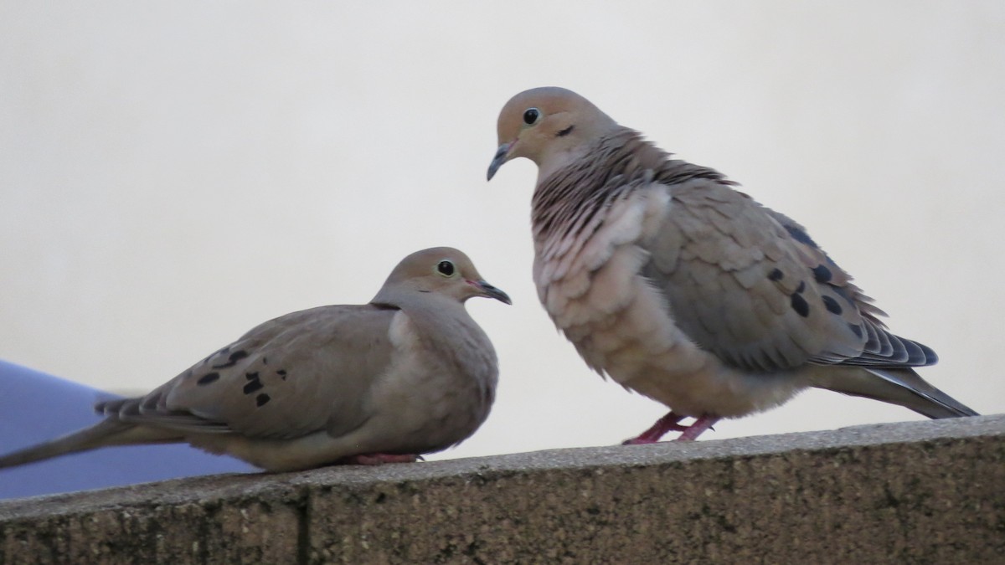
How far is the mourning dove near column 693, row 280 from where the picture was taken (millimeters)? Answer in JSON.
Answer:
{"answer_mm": 698}
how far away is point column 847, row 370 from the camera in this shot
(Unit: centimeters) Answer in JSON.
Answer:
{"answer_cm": 71.9}
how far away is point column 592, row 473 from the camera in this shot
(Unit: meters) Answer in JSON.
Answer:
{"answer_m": 0.556}
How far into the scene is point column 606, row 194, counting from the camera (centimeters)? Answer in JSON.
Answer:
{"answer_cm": 72.8}
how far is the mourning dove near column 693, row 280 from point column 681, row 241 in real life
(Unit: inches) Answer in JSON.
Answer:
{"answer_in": 0.7}
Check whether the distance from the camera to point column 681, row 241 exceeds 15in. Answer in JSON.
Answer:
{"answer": true}
